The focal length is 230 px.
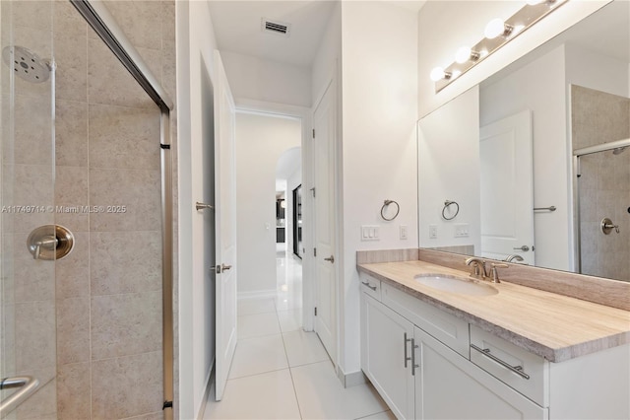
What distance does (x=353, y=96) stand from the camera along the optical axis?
1657 mm

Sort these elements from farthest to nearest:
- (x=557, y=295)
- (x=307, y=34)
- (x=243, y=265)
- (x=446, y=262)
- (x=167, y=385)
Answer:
(x=243, y=265) > (x=307, y=34) > (x=446, y=262) > (x=167, y=385) > (x=557, y=295)

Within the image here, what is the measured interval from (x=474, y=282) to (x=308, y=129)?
78.0 inches

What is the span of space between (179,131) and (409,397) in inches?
72.6

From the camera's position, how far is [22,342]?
72cm

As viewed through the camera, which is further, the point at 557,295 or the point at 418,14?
the point at 418,14

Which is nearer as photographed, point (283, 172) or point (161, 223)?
point (161, 223)

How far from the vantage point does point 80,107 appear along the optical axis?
3.74ft

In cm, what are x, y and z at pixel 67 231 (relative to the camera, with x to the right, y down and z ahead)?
(-119, 10, 110)

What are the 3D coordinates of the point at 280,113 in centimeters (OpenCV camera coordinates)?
(-36, -100, 239)

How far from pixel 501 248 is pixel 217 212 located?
1.73 m

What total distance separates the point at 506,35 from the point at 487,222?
3.45 ft

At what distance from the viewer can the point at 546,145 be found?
1116mm

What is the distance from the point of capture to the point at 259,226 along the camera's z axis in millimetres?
3443

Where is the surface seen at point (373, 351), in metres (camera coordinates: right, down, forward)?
(0.38, 0.92, 1.50)

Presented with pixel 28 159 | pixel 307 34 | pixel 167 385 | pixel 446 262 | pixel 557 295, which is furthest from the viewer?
pixel 307 34

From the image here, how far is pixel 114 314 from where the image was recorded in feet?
3.86

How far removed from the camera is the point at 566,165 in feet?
3.43

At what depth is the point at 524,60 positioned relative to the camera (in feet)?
3.97

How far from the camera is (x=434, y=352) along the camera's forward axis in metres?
1.02

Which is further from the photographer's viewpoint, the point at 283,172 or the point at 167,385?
the point at 283,172

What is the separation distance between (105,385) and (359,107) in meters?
2.21

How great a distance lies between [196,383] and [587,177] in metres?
2.20
